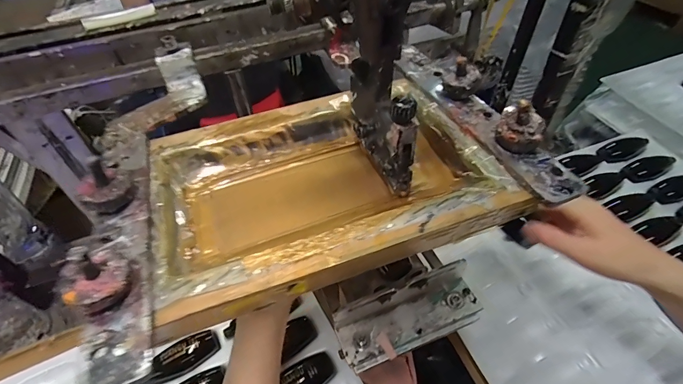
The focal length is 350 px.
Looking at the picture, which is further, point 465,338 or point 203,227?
point 465,338

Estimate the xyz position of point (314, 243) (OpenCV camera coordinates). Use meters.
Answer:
(-0.016, 0.030, 0.209)

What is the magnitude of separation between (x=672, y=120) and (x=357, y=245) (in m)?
0.794

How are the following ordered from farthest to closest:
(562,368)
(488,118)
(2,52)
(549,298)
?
(549,298)
(562,368)
(2,52)
(488,118)

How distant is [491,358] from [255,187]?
1.179ft

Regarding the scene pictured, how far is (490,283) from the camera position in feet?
1.643

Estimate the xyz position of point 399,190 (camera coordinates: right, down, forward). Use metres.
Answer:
(0.041, -0.001, 0.252)

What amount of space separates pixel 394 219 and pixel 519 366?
340 mm

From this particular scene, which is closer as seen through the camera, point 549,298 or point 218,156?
point 218,156

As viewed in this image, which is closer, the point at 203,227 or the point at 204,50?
the point at 203,227

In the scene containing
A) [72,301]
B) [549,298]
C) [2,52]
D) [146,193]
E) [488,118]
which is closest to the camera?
[72,301]

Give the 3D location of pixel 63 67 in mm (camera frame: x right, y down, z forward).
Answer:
(-257, -115, 322)

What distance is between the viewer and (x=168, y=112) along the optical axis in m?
0.298

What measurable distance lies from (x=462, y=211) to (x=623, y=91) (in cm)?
75.1

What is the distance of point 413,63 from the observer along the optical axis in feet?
1.105

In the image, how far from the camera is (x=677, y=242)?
20.98 inches

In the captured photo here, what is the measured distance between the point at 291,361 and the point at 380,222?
12.18 inches

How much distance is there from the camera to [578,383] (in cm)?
41.9

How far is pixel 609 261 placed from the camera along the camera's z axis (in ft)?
0.995

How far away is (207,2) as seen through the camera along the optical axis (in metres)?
0.362

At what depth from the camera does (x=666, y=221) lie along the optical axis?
551mm

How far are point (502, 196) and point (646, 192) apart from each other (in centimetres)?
55.0

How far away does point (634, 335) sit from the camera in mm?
454
